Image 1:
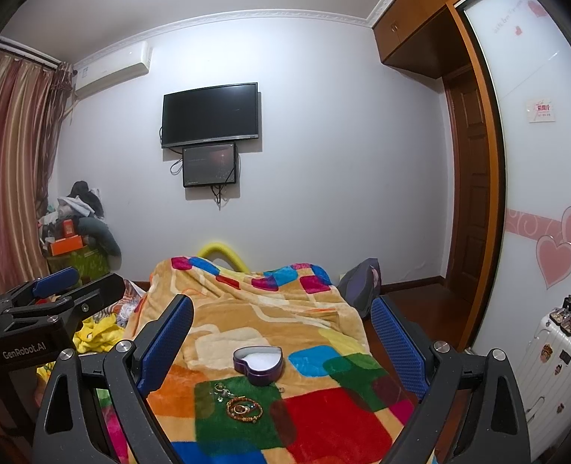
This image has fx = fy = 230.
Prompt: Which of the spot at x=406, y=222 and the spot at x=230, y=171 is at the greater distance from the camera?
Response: spot at x=406, y=222

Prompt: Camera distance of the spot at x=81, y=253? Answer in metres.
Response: 1.2

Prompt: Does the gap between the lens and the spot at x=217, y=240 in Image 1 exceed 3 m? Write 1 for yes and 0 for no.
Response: 0

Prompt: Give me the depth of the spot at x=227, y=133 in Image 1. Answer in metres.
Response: 1.5

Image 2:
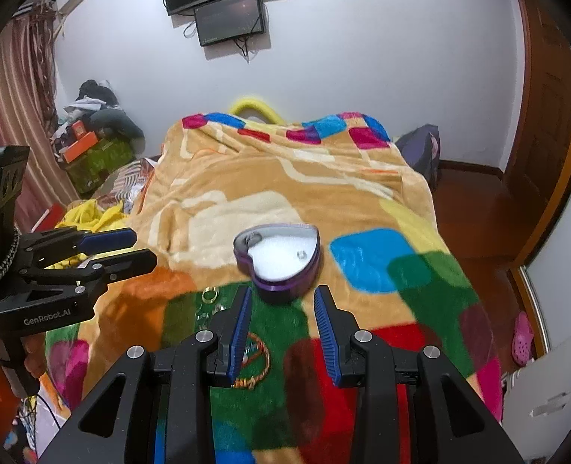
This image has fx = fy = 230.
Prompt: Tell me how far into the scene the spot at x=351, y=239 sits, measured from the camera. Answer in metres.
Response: 0.3

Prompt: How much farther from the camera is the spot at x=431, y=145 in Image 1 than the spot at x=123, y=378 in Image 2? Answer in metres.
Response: 1.6

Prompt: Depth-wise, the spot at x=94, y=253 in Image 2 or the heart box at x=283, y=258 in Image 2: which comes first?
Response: spot at x=94, y=253 in Image 2

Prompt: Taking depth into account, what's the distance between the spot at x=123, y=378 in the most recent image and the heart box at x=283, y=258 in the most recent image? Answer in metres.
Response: 0.2

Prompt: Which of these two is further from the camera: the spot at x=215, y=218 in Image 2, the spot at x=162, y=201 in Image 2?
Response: spot at x=162, y=201 in Image 2

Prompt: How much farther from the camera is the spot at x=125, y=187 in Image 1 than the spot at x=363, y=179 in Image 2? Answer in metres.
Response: 1.1

